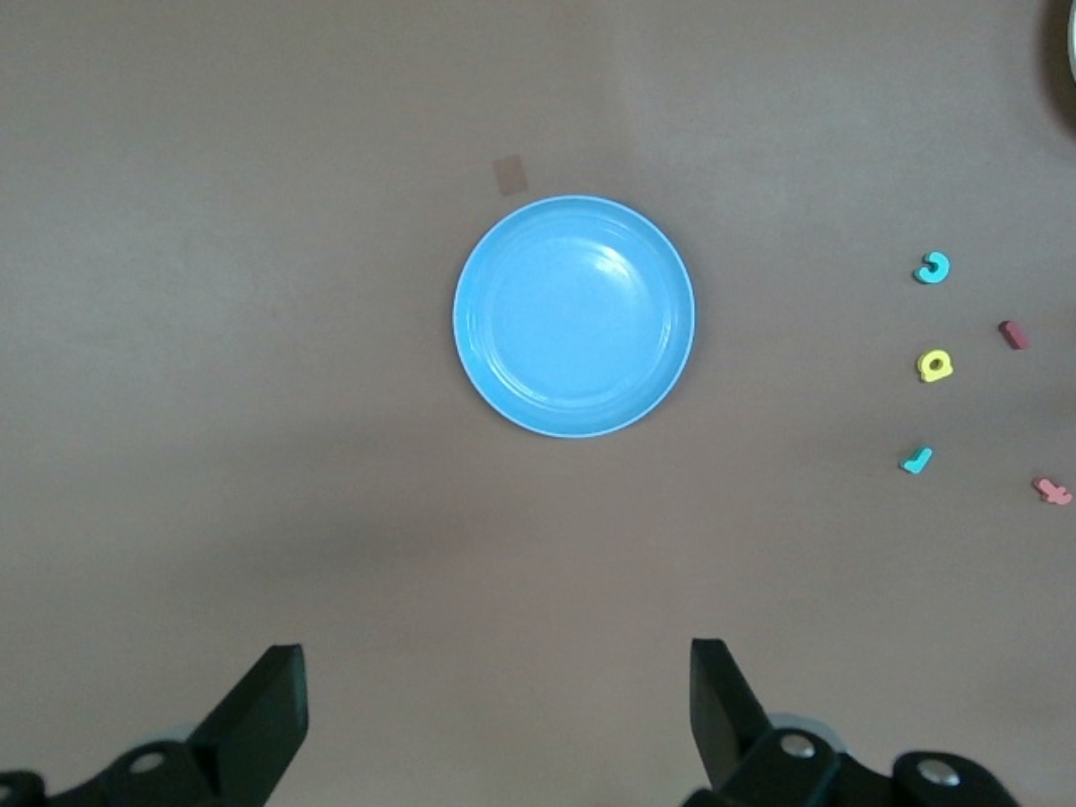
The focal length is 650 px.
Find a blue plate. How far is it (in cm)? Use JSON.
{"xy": [574, 315], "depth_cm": 55.0}
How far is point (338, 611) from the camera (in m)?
0.61
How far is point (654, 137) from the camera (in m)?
0.53
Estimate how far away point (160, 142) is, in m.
0.53
